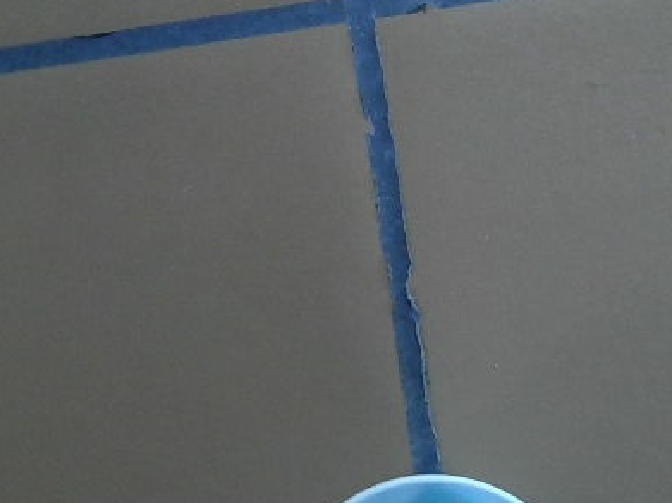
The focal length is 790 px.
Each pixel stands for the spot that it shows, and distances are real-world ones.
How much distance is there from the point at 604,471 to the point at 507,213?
0.096 meters

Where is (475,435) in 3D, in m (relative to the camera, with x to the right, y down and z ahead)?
(0.048, 0.064, 0.269)

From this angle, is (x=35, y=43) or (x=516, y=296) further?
(x=35, y=43)

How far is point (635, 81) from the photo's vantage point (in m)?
0.285

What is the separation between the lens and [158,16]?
0.992 ft

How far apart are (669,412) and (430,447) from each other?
0.084m

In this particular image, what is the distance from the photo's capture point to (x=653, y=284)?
273 millimetres

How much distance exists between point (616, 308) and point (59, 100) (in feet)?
0.700

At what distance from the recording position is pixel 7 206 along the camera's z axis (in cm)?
29.5

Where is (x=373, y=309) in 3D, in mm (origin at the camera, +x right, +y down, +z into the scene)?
(13, 21, 279)

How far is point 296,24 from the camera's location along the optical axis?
298 mm

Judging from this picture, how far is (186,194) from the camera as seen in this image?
29.1cm

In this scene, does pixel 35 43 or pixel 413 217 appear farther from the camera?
pixel 35 43

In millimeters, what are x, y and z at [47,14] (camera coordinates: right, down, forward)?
(-105, -87, 306)

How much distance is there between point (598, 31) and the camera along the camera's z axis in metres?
0.289

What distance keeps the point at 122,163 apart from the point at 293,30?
7.9 cm

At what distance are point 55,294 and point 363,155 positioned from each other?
0.393ft

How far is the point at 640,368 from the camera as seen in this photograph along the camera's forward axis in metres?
0.269

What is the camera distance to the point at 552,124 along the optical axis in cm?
28.5

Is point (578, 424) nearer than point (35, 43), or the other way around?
point (578, 424)

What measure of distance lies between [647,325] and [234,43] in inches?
7.07
